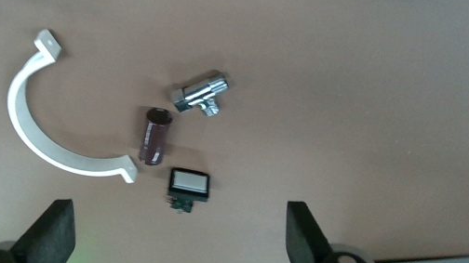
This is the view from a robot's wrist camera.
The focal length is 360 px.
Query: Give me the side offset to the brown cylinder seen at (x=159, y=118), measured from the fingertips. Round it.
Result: Probably 4 centimeters left.
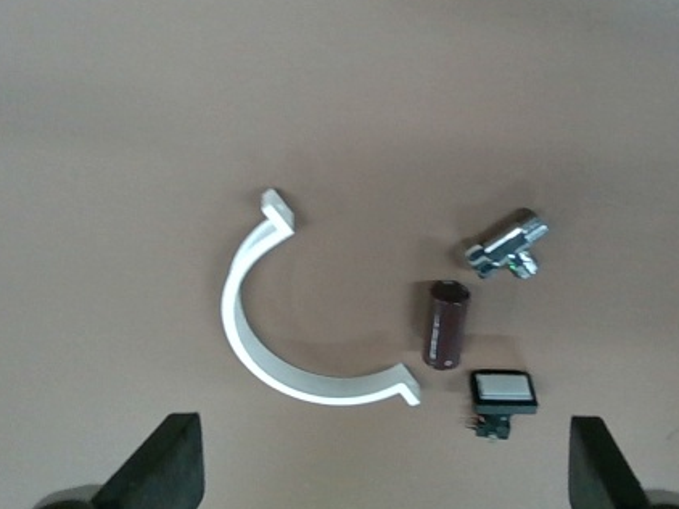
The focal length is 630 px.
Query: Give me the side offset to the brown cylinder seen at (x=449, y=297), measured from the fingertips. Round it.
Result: Probably 3 centimeters right.
